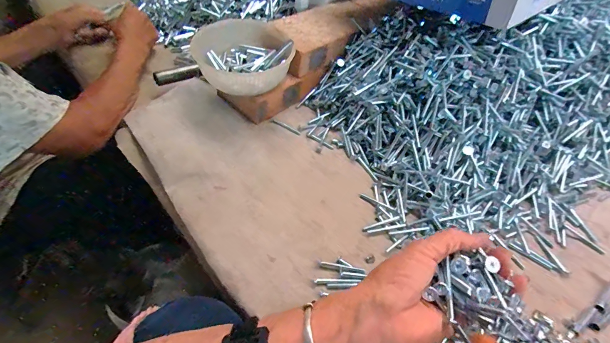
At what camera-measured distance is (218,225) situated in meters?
0.413

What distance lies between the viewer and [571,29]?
19.19 inches

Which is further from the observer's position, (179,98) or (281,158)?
(179,98)

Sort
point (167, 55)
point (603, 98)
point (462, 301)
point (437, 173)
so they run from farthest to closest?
point (167, 55), point (603, 98), point (437, 173), point (462, 301)

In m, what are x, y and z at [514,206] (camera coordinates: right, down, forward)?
(0.295, 0.050, 0.462)

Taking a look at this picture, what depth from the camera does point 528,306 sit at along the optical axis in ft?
1.199

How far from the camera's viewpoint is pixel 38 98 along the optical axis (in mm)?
471

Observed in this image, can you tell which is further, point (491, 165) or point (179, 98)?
point (179, 98)

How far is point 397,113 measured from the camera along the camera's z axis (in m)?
0.497

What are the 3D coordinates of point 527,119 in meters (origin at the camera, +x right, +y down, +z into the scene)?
(0.344, -0.080, 0.509)

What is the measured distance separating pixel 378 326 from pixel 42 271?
630mm

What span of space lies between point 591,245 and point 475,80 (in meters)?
0.266

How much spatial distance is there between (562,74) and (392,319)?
0.489 metres

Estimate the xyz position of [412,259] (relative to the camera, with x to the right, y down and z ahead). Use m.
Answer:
(0.086, 0.070, 0.259)

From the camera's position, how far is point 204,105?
1.795 ft

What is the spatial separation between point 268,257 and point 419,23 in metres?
0.454

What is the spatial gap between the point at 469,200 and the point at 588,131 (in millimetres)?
236

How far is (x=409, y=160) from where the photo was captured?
19.09 inches

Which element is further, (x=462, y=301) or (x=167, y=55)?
(x=167, y=55)

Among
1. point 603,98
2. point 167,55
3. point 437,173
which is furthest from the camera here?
point 167,55

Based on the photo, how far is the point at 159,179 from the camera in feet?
1.520

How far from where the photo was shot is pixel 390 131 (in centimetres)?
51.0

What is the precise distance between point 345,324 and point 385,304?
33mm
